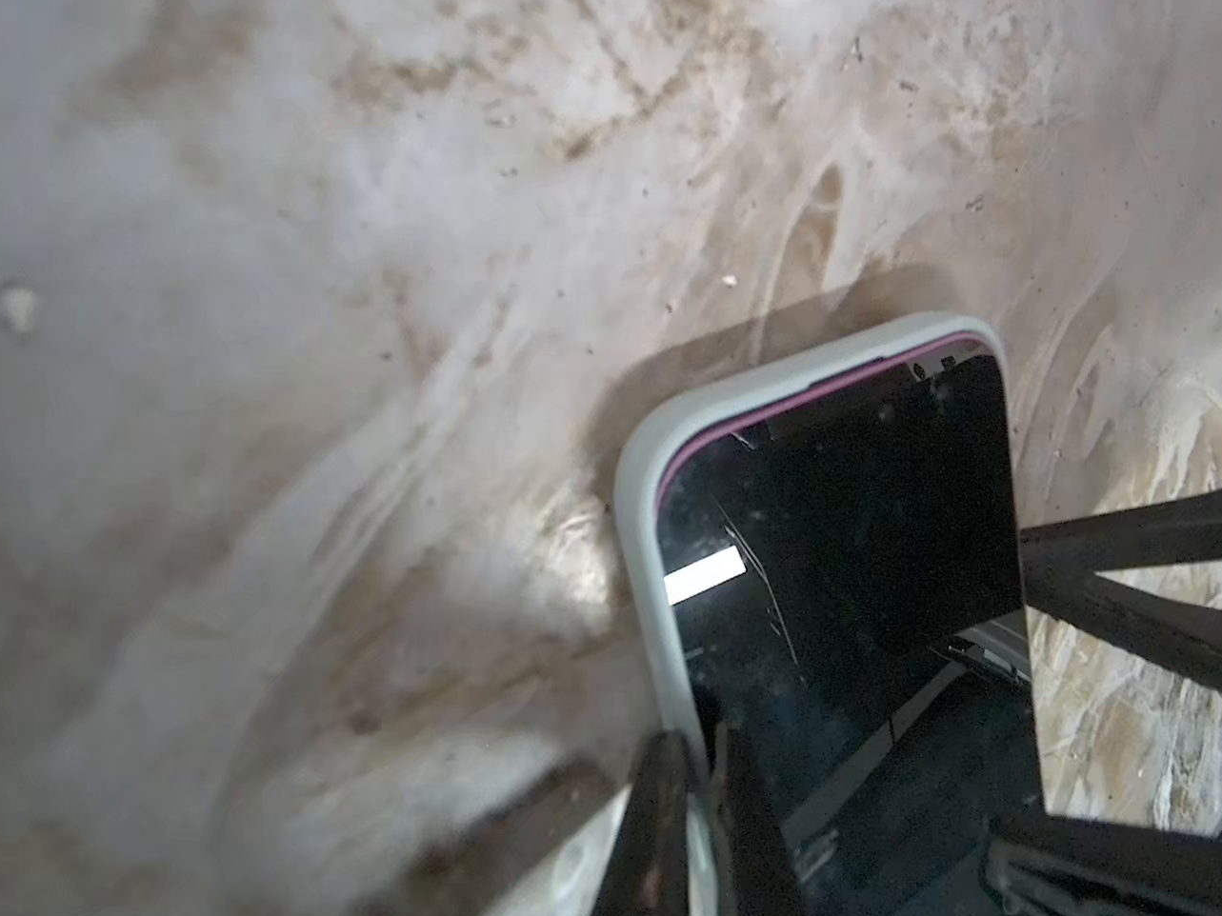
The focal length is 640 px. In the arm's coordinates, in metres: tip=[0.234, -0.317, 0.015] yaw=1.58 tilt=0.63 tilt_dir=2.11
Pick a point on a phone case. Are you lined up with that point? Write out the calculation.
Phone case: at (645, 501)
Spot straight below the gripper: (664, 739)
Offset right in the picture ≈ -0.008 m
Offset up in the picture ≈ 0.040 m
Picture right, in the arm's axes = (cos(yaw), sin(yaw)) = (cos(1.58), sin(1.58)) = (-0.009, 1.000)
Picture up, in the arm's axes = (-sin(yaw), cos(yaw)) = (-1.000, -0.009)
Move = offset right × picture right + offset up × picture up = -0.008 × (-0.009, 1.000) + 0.040 × (-1.000, -0.009) = (-0.040, -0.008) m
New position = tip + move = (0.234, -0.317) + (-0.040, -0.008) = (0.194, -0.325) m
Length of the move = √((-0.040)² + (-0.008)²) = 0.041 m
Lined up (within 0.02 m)? 0.041 ≥ 0.02, so no
